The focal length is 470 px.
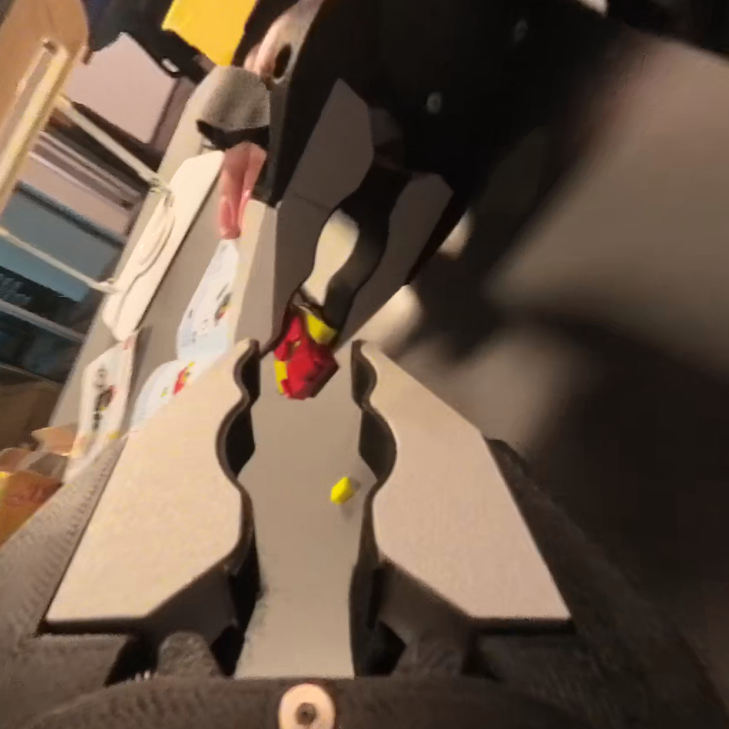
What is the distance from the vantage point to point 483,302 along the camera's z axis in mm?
187

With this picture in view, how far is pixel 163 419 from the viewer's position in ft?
0.313

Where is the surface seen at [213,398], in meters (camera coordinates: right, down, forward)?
(-0.035, 0.008, 0.103)

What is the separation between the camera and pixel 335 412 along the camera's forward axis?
0.215 meters

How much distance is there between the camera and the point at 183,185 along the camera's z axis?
544mm

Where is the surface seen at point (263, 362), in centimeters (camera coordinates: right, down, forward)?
(-6.2, 0.0, 27.5)

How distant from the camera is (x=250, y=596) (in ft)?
0.648

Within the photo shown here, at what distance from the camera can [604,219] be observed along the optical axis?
16.9cm

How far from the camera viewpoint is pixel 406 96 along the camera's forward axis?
0.158m

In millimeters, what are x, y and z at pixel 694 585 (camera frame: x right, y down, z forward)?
(72, 50, 112)

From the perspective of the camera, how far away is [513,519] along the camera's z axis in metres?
0.080

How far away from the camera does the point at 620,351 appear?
0.480ft
